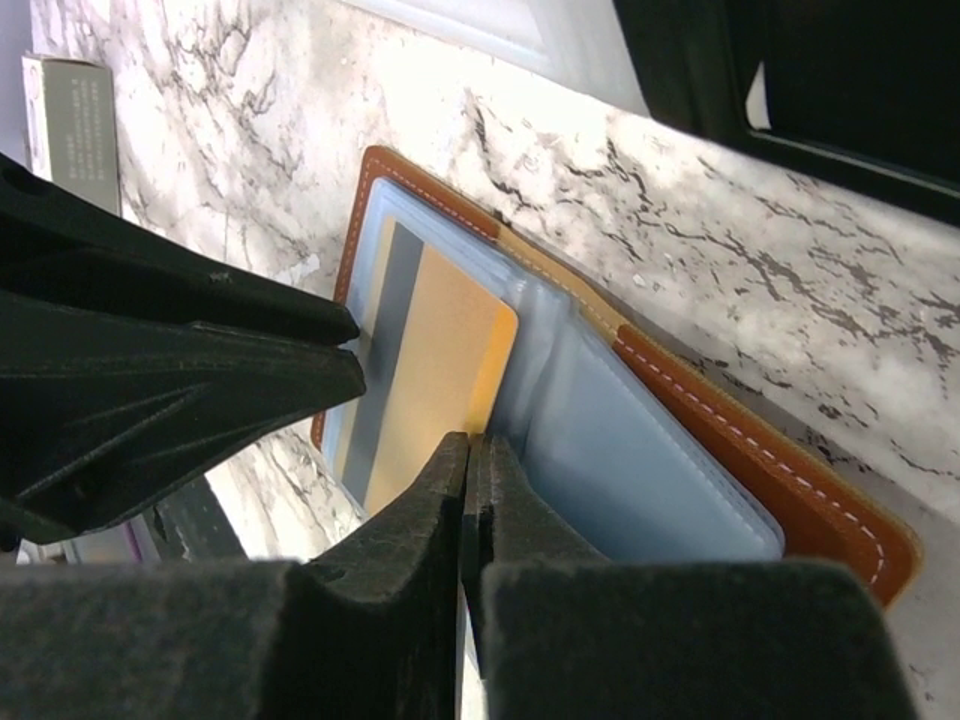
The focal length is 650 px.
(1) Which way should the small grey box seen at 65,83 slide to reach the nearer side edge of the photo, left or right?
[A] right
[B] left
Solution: [B] left
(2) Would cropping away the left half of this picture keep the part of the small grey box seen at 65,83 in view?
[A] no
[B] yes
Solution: [A] no
